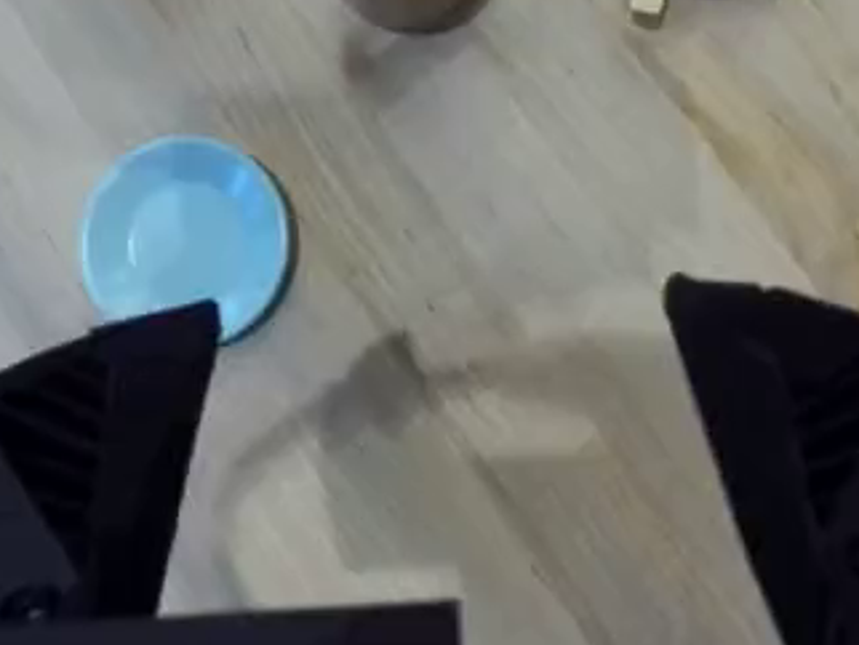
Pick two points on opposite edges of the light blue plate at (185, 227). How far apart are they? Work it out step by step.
Actual size ≈ 8.0 cm
Opposite edges: (87, 214), (291, 255)
Size in the image = √((291 − 87)² + (255 − 214)²) = 208 px
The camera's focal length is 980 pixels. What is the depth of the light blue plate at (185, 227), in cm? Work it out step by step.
Depth = focal length × actual size ÷ size in the image = 980 × 8.0 ÷ 208 = 37.7 cm
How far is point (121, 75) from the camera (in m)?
0.376
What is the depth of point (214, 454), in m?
0.359
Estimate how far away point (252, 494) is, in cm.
35.6
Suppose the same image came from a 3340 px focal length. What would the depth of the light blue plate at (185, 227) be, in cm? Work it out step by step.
Depth = focal length × actual size ÷ size in the image = 3340 × 8.0 ÷ 208 = 128.5 cm
